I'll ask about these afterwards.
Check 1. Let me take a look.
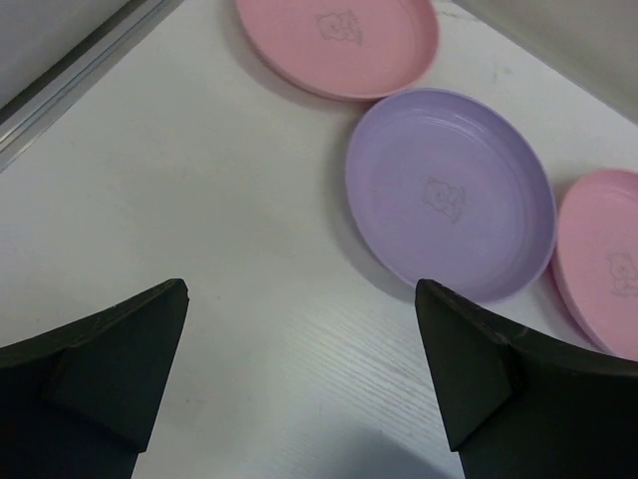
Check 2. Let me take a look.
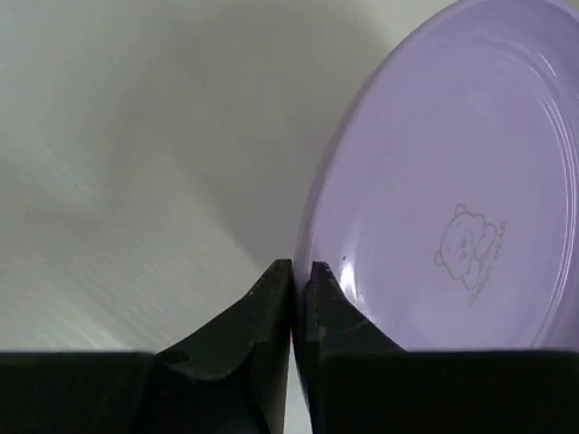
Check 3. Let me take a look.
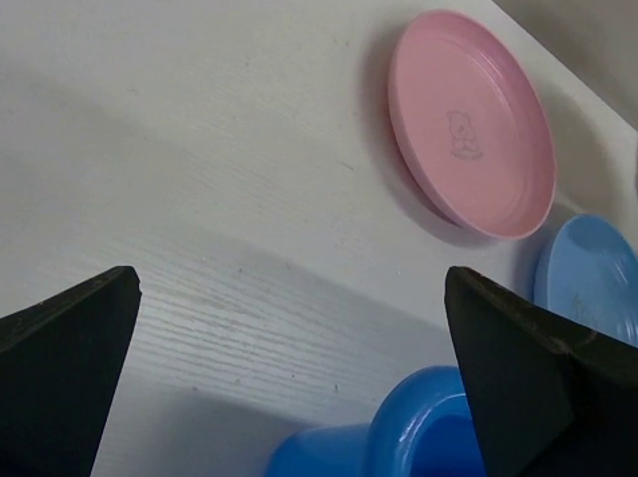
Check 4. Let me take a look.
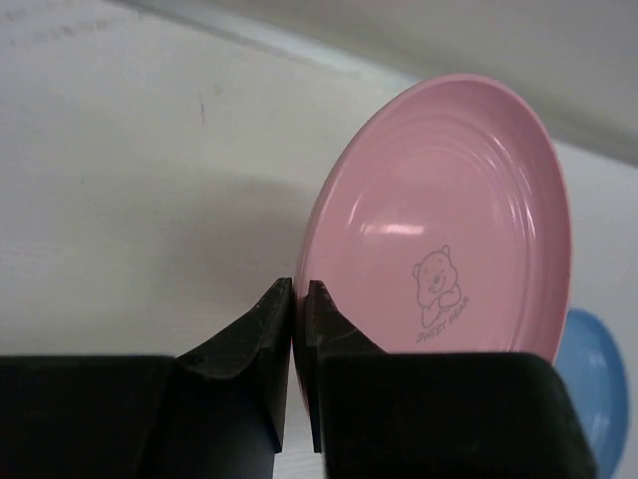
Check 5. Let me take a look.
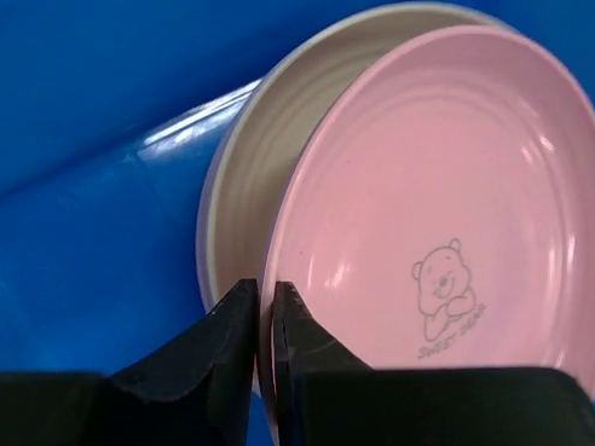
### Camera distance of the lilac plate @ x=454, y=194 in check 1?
About 35.2 centimeters.

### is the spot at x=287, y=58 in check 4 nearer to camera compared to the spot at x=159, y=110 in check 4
No.

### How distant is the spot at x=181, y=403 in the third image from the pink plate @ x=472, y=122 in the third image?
It comes to 33.1 centimeters.

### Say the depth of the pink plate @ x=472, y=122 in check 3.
Close to 45.0 centimeters.

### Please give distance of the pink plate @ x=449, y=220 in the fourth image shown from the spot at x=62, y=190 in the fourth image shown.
About 23.8 centimeters.

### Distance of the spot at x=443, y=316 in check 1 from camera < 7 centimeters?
No.

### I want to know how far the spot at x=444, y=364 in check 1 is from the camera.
Its depth is about 11.8 centimeters.

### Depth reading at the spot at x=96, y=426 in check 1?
About 8.7 centimeters.

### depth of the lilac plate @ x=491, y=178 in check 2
The camera is 18.3 centimeters from the lilac plate @ x=491, y=178 in check 2.

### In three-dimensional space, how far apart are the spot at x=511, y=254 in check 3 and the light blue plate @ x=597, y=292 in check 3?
I get 12.9 centimeters.

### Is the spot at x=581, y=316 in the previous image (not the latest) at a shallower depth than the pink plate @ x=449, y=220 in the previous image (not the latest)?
No.

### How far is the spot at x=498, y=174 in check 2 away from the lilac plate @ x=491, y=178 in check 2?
The distance is about 0.5 centimeters.

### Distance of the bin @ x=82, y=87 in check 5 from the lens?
It's about 17.5 centimeters away.

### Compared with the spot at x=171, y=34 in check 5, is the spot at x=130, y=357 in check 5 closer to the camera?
No.

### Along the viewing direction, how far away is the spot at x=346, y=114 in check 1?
About 35.6 centimeters from the camera.

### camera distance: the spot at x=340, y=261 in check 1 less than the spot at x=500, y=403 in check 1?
No.

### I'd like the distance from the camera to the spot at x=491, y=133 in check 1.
Roughly 37.0 centimeters from the viewpoint.

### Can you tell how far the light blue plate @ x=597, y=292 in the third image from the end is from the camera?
50.8 centimeters from the camera.

